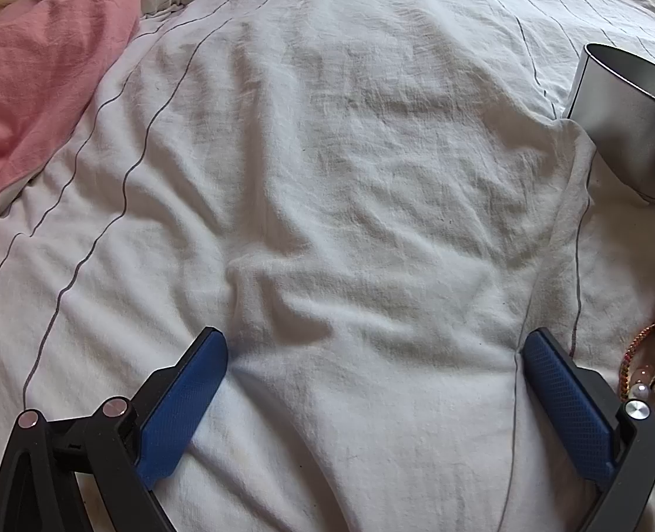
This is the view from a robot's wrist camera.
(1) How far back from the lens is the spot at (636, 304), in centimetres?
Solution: 10.1 centimetres
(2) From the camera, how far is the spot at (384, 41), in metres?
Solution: 0.185 metres
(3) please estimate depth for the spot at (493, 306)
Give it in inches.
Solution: 4.2 inches
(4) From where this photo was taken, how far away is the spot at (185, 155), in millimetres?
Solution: 160 millimetres
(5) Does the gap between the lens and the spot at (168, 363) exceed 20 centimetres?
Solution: no
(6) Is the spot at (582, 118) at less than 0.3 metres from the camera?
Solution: yes
